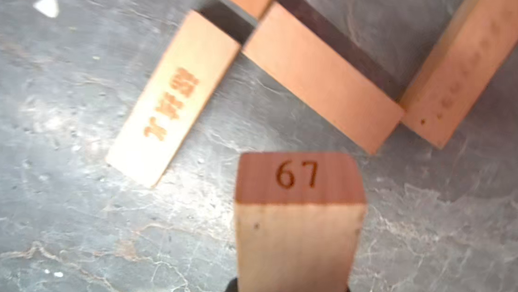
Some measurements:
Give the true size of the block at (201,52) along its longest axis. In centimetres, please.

7

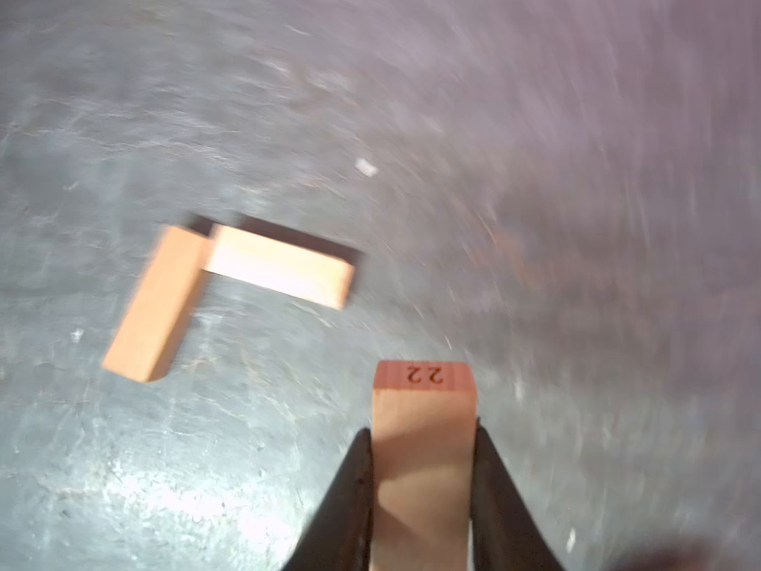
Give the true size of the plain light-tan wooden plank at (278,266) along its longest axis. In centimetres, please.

8

